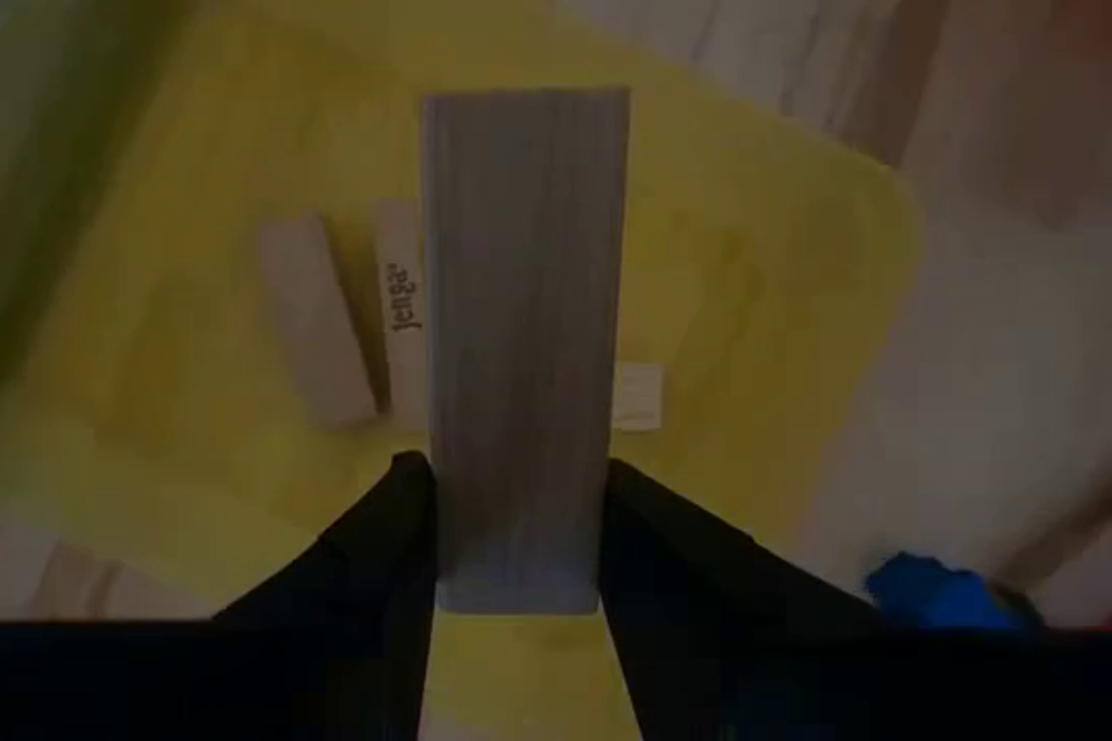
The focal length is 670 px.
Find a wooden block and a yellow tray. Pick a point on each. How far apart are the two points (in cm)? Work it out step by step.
Wooden block: pixel (524, 353), depth ≈ 8.9 cm
Yellow tray: pixel (44, 309), depth ≈ 23.7 cm
Gap in the image plane ≈ 15.9 cm
Depth gap = 23.7 − 8.9 = 14.8 cm
Straight-line distance = √(gap in the image plane² + depth gap²) = √(15.9² + 14.8²) = 21.7 cm
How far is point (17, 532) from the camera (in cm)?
24.0
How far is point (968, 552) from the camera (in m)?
0.244
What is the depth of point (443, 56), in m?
0.243
